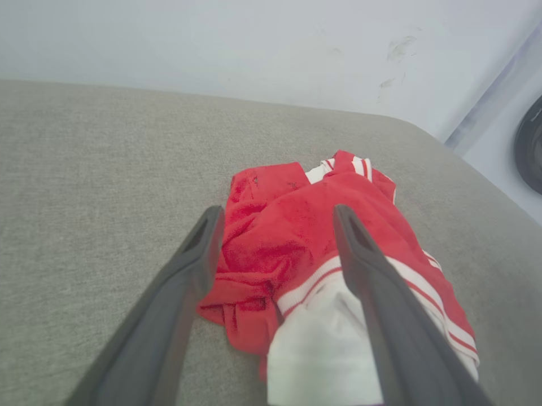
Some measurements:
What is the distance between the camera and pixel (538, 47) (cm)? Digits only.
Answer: 77.0
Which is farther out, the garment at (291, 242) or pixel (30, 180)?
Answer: pixel (30, 180)
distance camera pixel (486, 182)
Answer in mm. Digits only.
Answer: 465
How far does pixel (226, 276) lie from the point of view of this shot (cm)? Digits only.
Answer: 15.3
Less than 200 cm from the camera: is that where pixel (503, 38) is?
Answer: yes
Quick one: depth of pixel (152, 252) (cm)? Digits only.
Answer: 18.5
